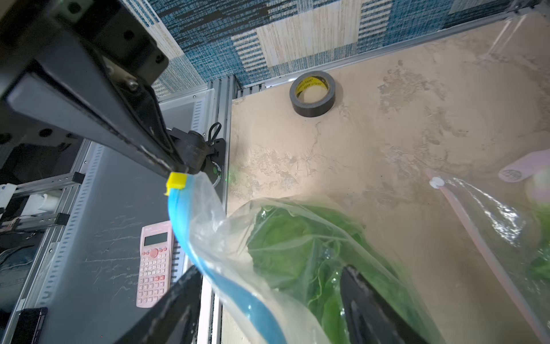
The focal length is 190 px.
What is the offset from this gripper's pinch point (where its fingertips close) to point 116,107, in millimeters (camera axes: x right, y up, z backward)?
(-87, 83, -11)

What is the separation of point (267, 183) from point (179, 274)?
0.844ft

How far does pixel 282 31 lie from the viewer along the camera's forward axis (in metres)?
0.497

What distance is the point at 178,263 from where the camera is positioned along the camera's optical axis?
41.6 cm

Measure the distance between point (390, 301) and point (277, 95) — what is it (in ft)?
1.521

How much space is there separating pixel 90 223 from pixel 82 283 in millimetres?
142

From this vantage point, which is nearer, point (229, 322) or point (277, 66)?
point (229, 322)

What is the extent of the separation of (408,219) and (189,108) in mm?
618

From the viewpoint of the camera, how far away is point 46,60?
0.319 feet

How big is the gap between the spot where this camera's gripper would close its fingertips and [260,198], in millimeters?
321

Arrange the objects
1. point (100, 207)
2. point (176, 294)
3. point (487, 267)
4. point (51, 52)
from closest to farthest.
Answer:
point (176, 294) → point (51, 52) → point (487, 267) → point (100, 207)

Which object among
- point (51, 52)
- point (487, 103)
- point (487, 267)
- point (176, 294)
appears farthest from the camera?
point (487, 103)

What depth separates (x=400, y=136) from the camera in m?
0.385

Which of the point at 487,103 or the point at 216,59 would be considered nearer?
the point at 487,103

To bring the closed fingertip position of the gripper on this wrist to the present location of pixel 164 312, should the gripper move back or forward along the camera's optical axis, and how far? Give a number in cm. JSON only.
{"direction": "back", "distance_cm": 2.6}

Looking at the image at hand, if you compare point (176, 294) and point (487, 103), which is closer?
point (176, 294)

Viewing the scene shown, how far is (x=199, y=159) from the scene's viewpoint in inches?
14.22

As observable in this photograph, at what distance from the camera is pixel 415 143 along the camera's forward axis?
14.65 inches

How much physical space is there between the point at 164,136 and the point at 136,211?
48.1 cm

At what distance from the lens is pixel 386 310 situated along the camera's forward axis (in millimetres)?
71

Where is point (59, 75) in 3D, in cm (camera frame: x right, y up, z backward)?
(-11.0, 4.6, -9.9)

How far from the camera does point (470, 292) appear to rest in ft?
0.899

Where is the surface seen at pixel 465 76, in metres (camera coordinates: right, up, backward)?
(0.395, 0.180, -0.394)

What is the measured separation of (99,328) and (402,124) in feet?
2.453

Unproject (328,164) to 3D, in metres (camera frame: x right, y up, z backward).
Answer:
(0.118, 0.012, -0.407)

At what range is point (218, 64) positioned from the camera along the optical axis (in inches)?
22.55

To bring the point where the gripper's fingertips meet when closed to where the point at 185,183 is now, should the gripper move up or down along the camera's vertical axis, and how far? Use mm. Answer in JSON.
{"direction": "up", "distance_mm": 44}
